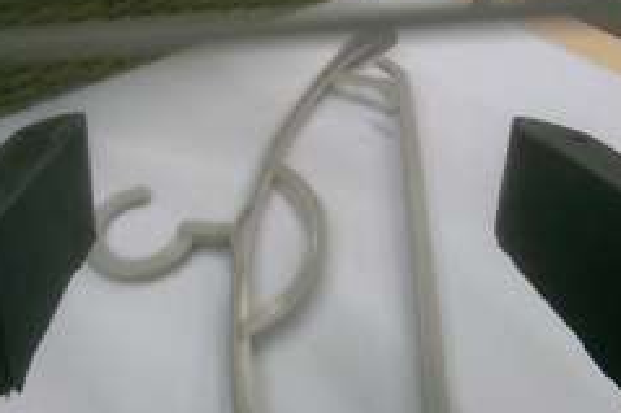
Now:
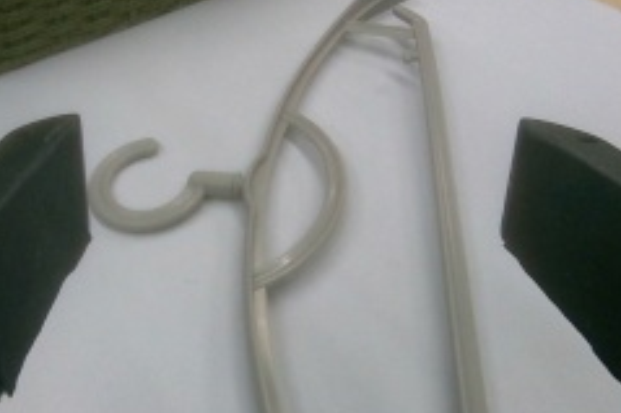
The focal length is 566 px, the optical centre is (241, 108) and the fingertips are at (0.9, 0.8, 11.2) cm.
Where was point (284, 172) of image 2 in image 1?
[269, 221]
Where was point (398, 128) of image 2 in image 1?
[379, 178]
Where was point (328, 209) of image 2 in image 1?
[311, 258]
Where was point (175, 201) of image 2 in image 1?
[165, 250]
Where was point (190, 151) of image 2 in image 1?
[181, 200]
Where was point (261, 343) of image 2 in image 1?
[245, 393]
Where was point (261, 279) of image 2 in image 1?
[246, 329]
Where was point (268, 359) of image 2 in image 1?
[252, 410]
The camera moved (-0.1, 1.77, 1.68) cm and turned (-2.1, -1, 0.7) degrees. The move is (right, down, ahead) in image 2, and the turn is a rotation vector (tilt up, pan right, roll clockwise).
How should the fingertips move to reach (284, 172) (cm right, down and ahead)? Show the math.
Same point in image 1: (269, 221)
Lens distortion: small
With the camera's turn undone = (269, 221) rotated by (2.1, 1, -0.7) degrees = (280, 199)
Parallax in y = 199 − 172 = 27 px
Pixels from centre = 199 − 108 = 91 px
Depth = (focal length × move down − pixels from centre × move ahead) / parallax = (566 × 1.77 − 91 × 1.68) / 27 = (1001.82 − 152.88) / 27 = 848.94 / 27 = 31.4 cm
Right of the camera = (x − centre x) × depth / focal length = (284 − 241) × 31.4 / 566 = 2.4 cm
Down from the camera = (y − centre y) × depth / focal length = (172 − 108) × 31.4 / 566 = 3.6 cm
Offset = (right, down, depth) − fingertips = (2.4, 3.6, 31.4) − (0.9, 0.8, 11.2) = (1.5, 2.8, 20.2) cm
Between the fingers? no
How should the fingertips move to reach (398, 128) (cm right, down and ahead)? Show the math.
Same point in image 1: (379, 178)
Lens distortion: small
With the camera's turn undone = (379, 178) rotated by (2.1, 1, -0.7) degrees = (390, 156)
Parallax in y = 156 − 128 = 28 px
Pixels from centre = 156 − 108 = 48 px
Depth = (focal length × move down − pixels from centre × move ahead) / parallax = (566 × 1.77 − 48 × 1.68) / 28 = (1001.82 − 80.64) / 28 = 921.18 / 28 = 32.9 cm
Right of the camera = (x − centre x) × depth / focal length = (398 − 241) × 32.9 / 566 = 9.1 cm
Down from the camera = (y − centre y) × depth / focal length = (128 − 108) × 32.9 / 566 = 1.2 cm
Offset = (right, down, depth) − fingertips = (9.1, 1.2, 32.9) − (0.9, 0.8, 11.2) = (8.2, 0.4, 21.7) cm
Between the fingers? no
